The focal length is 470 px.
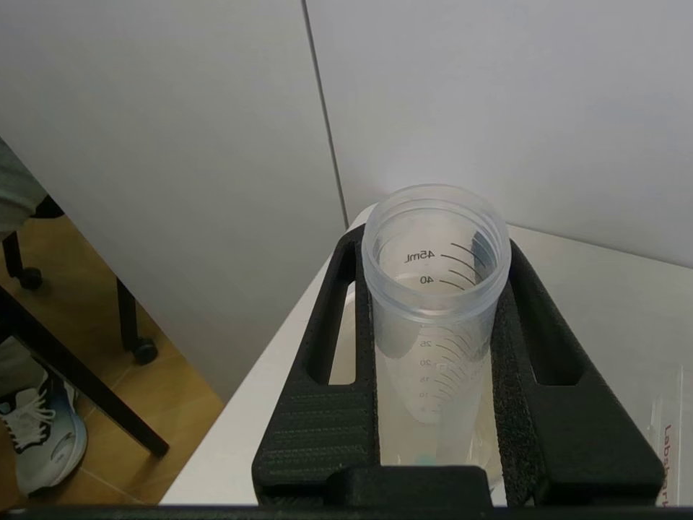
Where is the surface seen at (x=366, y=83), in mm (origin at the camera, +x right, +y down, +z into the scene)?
(13, -108, 284)

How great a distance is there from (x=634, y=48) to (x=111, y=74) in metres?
0.382

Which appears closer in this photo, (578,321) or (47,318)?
(578,321)

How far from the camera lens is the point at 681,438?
0.166 m

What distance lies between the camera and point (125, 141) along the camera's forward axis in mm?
466

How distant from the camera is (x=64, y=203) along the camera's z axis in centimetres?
64.2

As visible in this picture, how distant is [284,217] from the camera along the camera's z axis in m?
0.437

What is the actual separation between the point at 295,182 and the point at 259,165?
3.4cm

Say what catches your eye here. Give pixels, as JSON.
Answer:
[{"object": "empty graduated tube", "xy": [435, 302]}]

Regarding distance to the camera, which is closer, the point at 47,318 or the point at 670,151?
the point at 670,151

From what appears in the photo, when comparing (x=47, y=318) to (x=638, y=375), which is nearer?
(x=638, y=375)

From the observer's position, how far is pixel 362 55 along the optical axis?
271 millimetres

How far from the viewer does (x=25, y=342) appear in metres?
0.705

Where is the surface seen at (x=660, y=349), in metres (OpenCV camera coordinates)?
(0.172, 0.049, 0.240)

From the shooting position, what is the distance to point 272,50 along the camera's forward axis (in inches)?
11.79

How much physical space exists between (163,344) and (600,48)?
1.307m

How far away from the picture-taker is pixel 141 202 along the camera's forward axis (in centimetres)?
55.0

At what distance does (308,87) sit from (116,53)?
17.3cm
